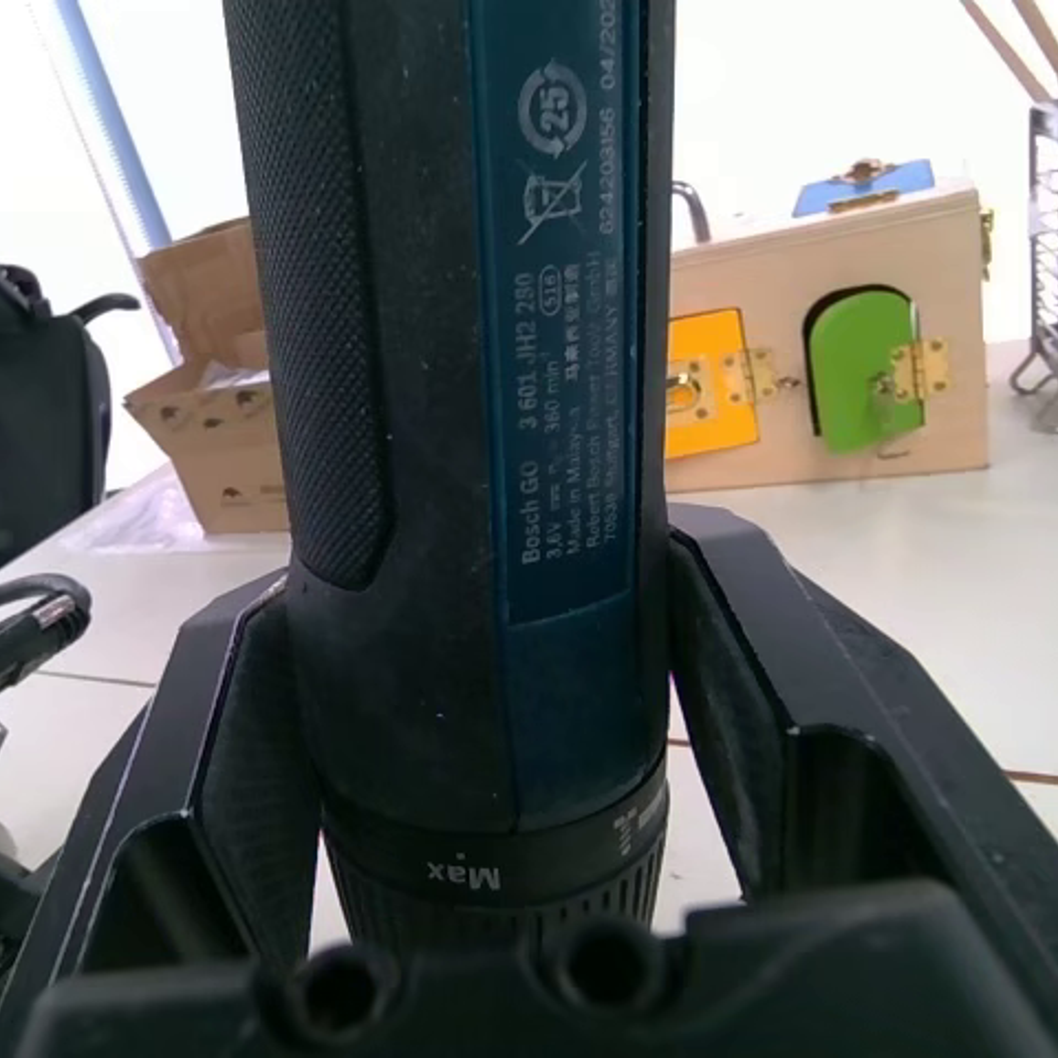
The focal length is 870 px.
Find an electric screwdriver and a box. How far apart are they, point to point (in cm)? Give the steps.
Electric screwdriver: at (457, 159), depth ≈ 5.9 cm
Box: at (208, 413), depth ≈ 54.0 cm
Gap in the image plane ≈ 13.6 cm
Depth gap = 54.0 - 5.9 = 48.1 cm
Distance = √(gap in the image plane² + depth gap²) = √(13.6² + 48.1²) = 50.0 cm
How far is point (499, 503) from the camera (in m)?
0.07
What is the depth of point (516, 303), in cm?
6.2
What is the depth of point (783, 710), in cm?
6.1
